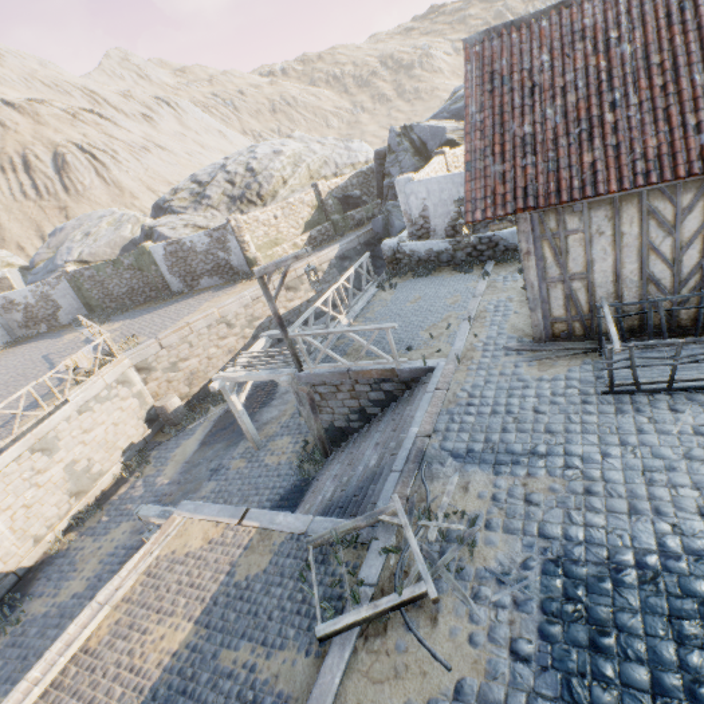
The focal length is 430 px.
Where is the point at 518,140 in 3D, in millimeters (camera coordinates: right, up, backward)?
(3188, 4025, -8095)

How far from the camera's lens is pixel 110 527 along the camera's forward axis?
46.0 ft

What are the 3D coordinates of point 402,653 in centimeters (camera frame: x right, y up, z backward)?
(58, -337, -470)

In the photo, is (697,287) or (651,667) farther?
(697,287)

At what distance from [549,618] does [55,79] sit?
97684mm

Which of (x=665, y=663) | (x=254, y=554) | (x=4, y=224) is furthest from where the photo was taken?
(x=4, y=224)

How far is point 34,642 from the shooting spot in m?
10.9

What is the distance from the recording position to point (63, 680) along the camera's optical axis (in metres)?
5.91

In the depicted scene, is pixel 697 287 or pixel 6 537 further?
pixel 6 537

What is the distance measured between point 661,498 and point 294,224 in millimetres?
23679

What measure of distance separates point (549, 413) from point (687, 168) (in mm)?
4427

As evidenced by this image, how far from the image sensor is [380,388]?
10951 mm

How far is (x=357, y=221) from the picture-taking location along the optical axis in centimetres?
2725

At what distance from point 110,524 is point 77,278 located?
63.4ft

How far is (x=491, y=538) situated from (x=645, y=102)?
24.7ft

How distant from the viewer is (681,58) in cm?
697

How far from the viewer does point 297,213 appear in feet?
84.4

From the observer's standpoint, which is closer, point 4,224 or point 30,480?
point 30,480

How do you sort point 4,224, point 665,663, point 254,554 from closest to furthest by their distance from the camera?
1. point 665,663
2. point 254,554
3. point 4,224

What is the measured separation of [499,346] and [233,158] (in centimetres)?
3234

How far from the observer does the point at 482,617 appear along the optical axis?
4.74 metres

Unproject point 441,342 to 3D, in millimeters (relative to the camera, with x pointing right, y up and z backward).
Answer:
(2289, 232, -10666)

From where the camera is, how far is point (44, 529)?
14.2m
